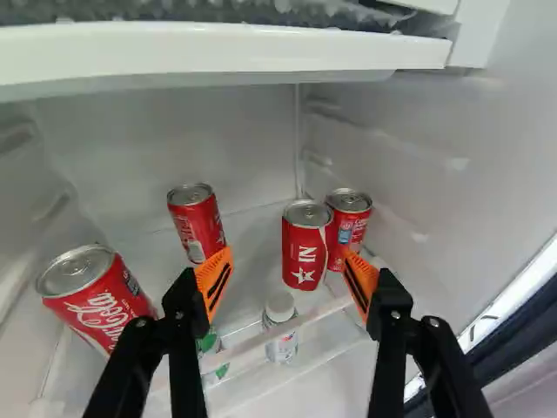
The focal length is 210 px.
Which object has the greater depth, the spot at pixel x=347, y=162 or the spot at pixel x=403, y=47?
The spot at pixel x=347, y=162

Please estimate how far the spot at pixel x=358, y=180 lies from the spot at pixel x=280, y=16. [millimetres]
235mm

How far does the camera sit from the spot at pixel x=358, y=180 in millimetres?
297mm

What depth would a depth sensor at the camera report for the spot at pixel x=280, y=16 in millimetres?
89mm

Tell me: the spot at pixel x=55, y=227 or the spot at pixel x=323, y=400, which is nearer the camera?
The spot at pixel x=55, y=227

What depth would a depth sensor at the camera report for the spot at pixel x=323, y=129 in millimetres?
337mm

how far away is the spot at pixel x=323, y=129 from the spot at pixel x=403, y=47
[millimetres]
229mm

